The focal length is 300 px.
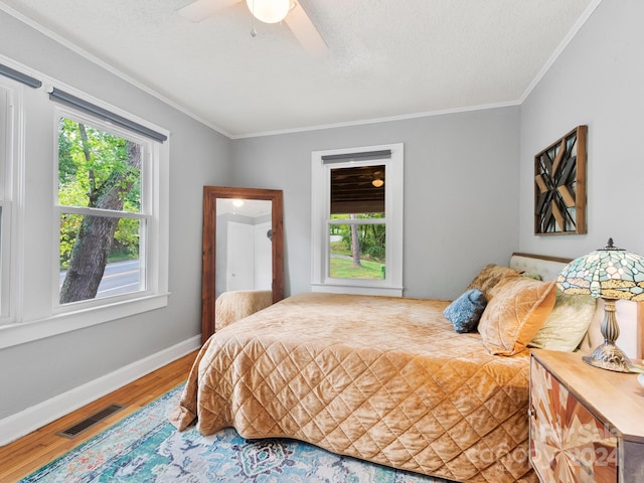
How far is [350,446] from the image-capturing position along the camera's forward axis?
1641 millimetres

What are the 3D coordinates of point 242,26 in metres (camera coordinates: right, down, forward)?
(-0.50, -1.35, 1.90)

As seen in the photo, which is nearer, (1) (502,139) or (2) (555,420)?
(2) (555,420)

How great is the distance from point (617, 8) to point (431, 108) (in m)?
1.63

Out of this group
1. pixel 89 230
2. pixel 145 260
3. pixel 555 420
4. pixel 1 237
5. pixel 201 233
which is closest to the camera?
pixel 555 420

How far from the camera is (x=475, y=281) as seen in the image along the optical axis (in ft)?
8.73

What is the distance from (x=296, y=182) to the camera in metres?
3.68

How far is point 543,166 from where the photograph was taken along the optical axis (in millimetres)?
2334

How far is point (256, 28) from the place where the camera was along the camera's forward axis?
1.92 metres

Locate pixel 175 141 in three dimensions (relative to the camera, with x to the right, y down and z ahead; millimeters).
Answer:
(-1464, -1001, 3025)

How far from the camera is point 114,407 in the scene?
7.17 ft

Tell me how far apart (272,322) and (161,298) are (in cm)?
138

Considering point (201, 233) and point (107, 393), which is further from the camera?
point (201, 233)

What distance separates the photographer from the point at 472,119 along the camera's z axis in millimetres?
3066

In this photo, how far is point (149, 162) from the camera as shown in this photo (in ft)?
9.21

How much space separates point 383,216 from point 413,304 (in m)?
1.05

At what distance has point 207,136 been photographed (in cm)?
349

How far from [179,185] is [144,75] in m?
1.00

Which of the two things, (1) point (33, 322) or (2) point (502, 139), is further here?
(2) point (502, 139)

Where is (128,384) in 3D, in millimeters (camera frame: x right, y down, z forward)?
(-1603, 1187, 2504)

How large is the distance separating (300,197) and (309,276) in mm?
953

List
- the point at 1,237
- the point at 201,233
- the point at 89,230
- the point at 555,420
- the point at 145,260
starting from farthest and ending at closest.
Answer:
the point at 201,233 > the point at 145,260 > the point at 89,230 > the point at 1,237 > the point at 555,420

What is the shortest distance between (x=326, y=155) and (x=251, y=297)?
1869mm
